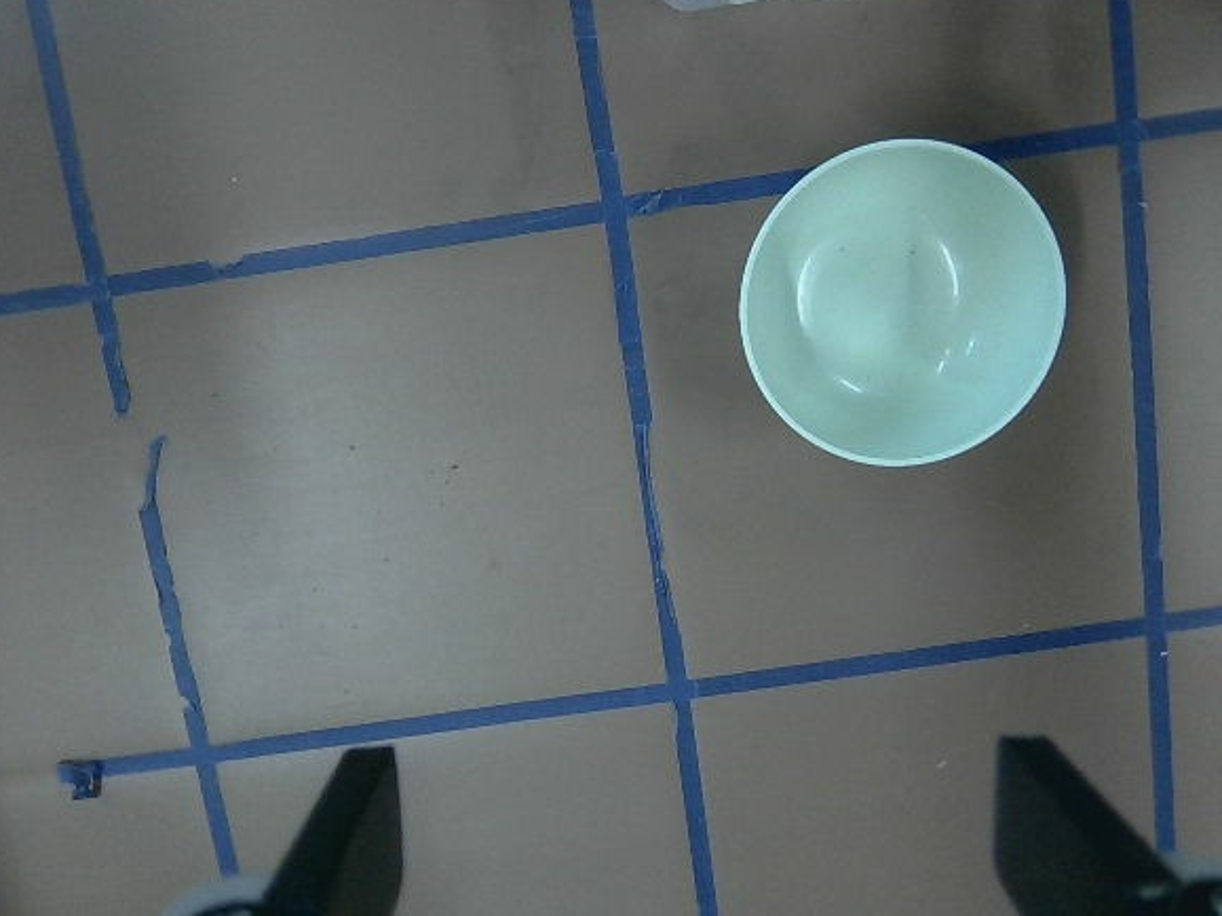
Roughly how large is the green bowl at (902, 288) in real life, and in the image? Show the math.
Real span: about 13.5 cm
Edge pixels: (902, 140), (902, 465)
Apparent span = 465 - 140 = 325 px
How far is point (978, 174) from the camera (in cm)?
40.4
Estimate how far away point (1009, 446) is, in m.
0.474
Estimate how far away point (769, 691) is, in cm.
49.5
